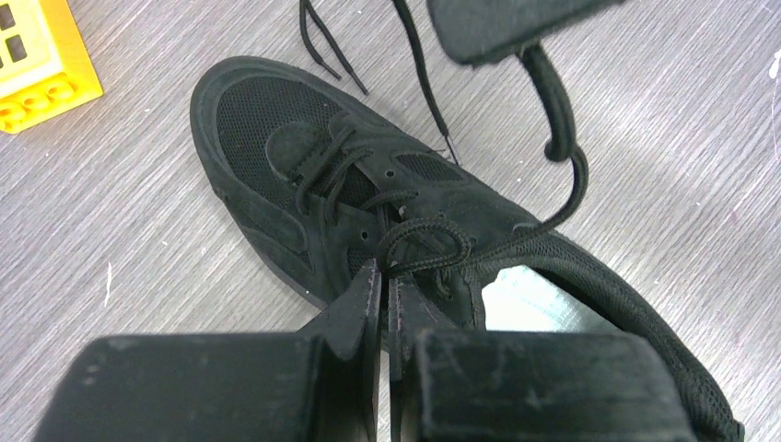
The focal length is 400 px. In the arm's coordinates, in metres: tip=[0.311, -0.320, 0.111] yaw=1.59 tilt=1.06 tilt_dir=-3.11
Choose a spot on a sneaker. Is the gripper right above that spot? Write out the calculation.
Sneaker: at (368, 203)
Spot straight below the gripper: (389, 281)
Error right in the picture ≈ -0.005 m
Error up in the picture ≈ 0.028 m
Picture right, in the arm's axes = (cos(yaw), sin(yaw)) = (cos(1.59), sin(1.59)) = (-0.019, 1.000)
Picture up, in the arm's axes = (-sin(yaw), cos(yaw)) = (-1.000, -0.019)
Move = error right × picture right + error up × picture up = -0.005 × (-0.019, 1.000) + 0.028 × (-1.000, -0.019) = (-0.028, -0.006) m
Target = tip + move = (0.311, -0.320) + (-0.028, -0.006) = (0.283, -0.326) m
Distance to move = √((-0.028)² + (-0.006)²) = 0.029 m
Lined up (within 0.02 m)? 0.029 ≥ 0.02, so no
